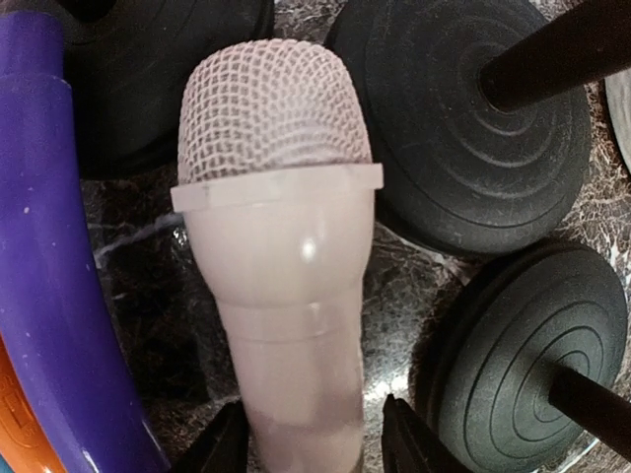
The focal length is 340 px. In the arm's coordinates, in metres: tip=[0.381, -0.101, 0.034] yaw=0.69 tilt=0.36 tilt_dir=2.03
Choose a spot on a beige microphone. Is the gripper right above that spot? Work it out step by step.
Beige microphone: pixel (274, 192)
Spot straight below the gripper: (315, 417)
Offset right in the image ≈ -0.010 m
Offset up in the image ≈ 0.064 m
Image right, in the arm's axes = (cos(yaw), sin(yaw)) = (cos(0.69), sin(0.69)) = (0.771, 0.637)
Image up, in the arm's axes = (-sin(yaw), cos(yaw)) = (-0.637, 0.771)
Move = offset right × image right + offset up × image up = -0.010 × (0.771, 0.637) + 0.064 × (-0.637, 0.771) = (-0.048, 0.043) m
Goal = tip + move = (0.381, -0.101) + (-0.048, 0.043) = (0.333, -0.058) m
Distance to move = √((-0.048)² + 0.043²) = 0.064 m
Lined up (within 0.02 m)? 0.064 ≥ 0.02, so no
